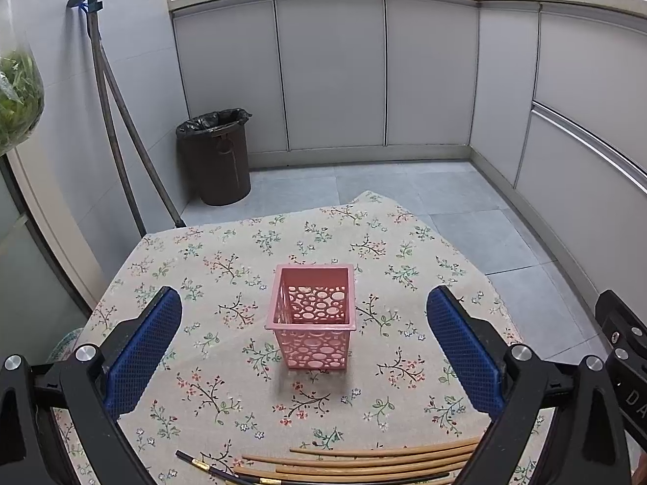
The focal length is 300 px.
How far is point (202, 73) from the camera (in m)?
1.053
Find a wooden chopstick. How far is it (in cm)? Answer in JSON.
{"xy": [473, 440], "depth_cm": 19.6}
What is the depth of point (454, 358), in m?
0.081
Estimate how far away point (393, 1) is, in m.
0.894
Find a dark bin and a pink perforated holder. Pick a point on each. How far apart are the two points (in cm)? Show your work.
Dark bin: pixel (211, 141), depth ≈ 94.7 cm
Pink perforated holder: pixel (312, 303), depth ≈ 33.1 cm
Offset across the image ≈ 45.1 cm
Depth offset = 94.7 − 33.1 = 61.6 cm
Distance = √(offset across the image² + depth offset²) = √(45.1² + 61.6²) = 76.3 cm
